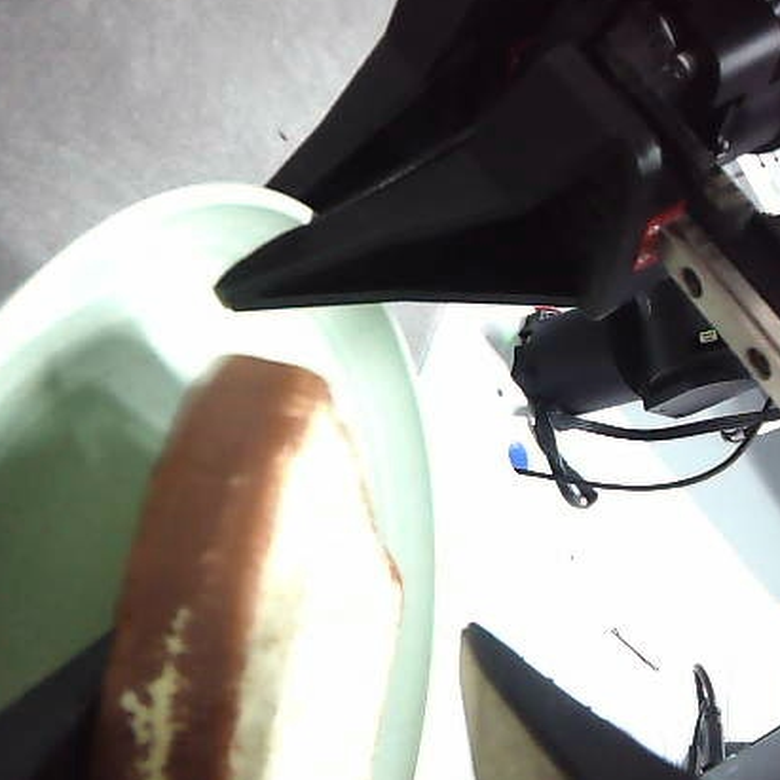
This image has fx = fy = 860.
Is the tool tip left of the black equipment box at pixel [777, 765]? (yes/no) yes
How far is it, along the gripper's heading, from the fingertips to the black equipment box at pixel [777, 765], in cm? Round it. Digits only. 18
